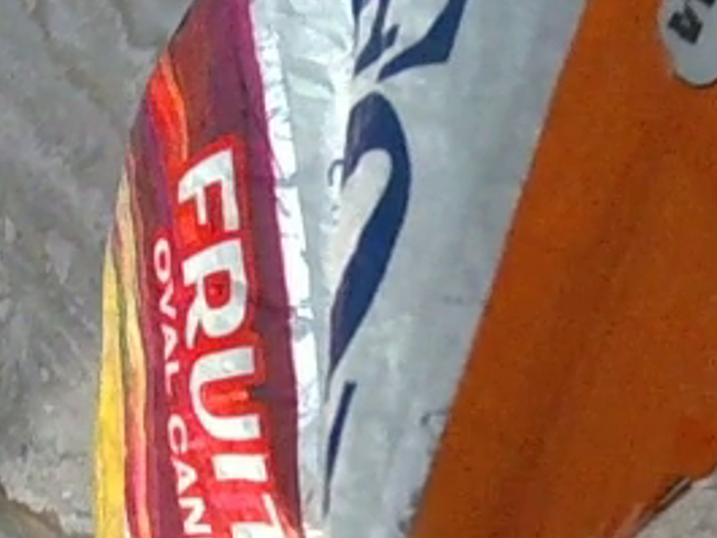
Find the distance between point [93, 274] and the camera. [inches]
8.4

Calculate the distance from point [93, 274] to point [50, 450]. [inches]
1.6

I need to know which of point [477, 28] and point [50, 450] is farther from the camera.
point [50, 450]

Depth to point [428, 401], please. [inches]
2.5

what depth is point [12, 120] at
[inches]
8.9

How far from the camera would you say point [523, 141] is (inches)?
2.7

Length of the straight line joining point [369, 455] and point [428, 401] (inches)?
0.2

